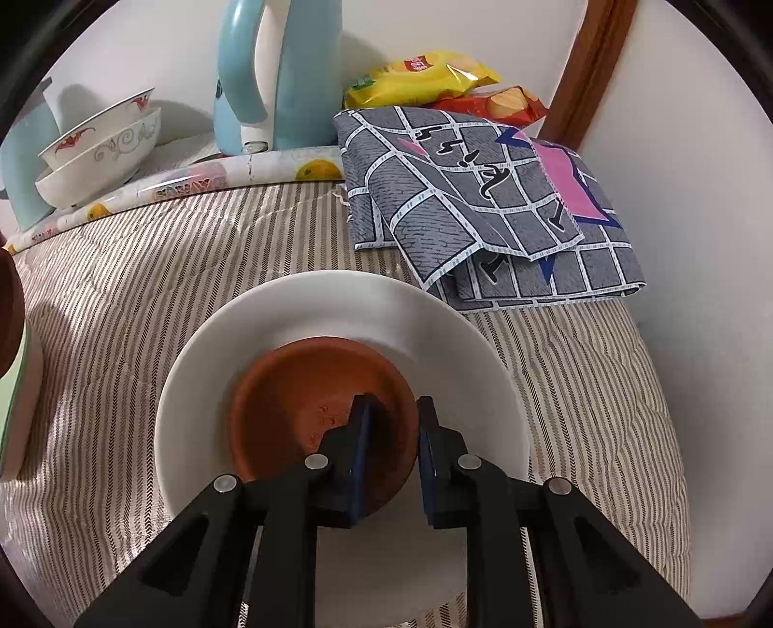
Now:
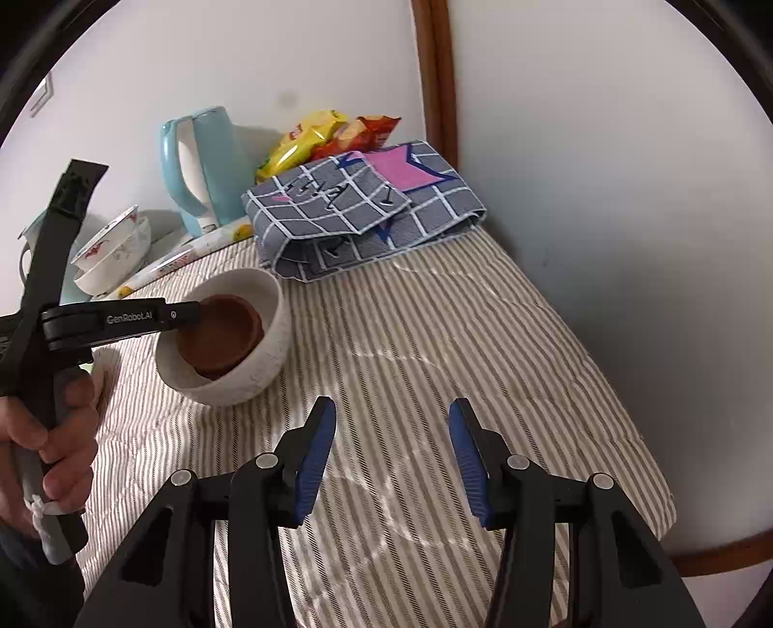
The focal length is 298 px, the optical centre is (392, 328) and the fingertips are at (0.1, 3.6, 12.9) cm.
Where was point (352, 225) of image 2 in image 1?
[521, 243]
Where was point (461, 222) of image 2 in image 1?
[624, 290]
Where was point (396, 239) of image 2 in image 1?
[558, 282]
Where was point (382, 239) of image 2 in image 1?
[544, 275]
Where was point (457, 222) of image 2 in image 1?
[622, 289]
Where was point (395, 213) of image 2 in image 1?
[568, 247]
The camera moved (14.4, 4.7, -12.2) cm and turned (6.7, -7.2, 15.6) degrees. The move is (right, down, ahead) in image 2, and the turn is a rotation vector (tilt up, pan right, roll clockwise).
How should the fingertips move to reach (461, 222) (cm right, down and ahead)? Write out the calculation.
Match in image 1: (624, 290)
Lens distortion: too large to triangulate
Estimated depth ≈ 31.5 cm
Right of the camera ≈ 7.7 cm
Down from the camera ≈ -12.0 cm
Offset = (right, down, depth) − fingertips = (7.7, -12.0, 31.5) − (0.1, 3.6, 12.9) = (7.6, -15.6, 18.6) cm
Between the fingers? no
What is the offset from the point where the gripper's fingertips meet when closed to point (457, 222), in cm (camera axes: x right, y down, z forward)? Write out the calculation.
Match in image 1: (622, 289)
Lens distortion: too large to triangulate
Estimated depth ≈ 30.6 cm
Right of the camera ≈ 7.1 cm
Down from the camera ≈ -11.6 cm
Offset = (right, down, depth) − fingertips = (7.1, -11.6, 30.6) − (0.1, 3.6, 12.9) = (7.0, -15.2, 17.7) cm
Between the fingers? no
